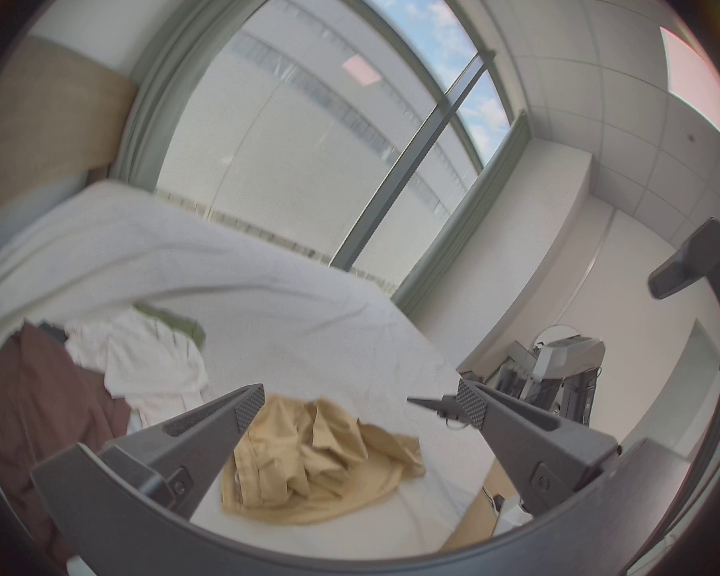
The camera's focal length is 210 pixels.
Between pixel [383, 420] and pixel [444, 121], the one closer to the camera is pixel [383, 420].
Pixel [392, 139] appears at a camera distance of 130 centimetres.
The estimated distance from pixel [444, 121] to pixel [489, 258] is 132 centimetres.
The estimated distance from pixel [392, 139] to pixel [425, 305] is 159 centimetres.
Comparing pixel [489, 258] and pixel [252, 447], the smaller distance from the camera belongs to pixel [252, 447].
Pixel [400, 162] sits 139 centimetres from the camera.
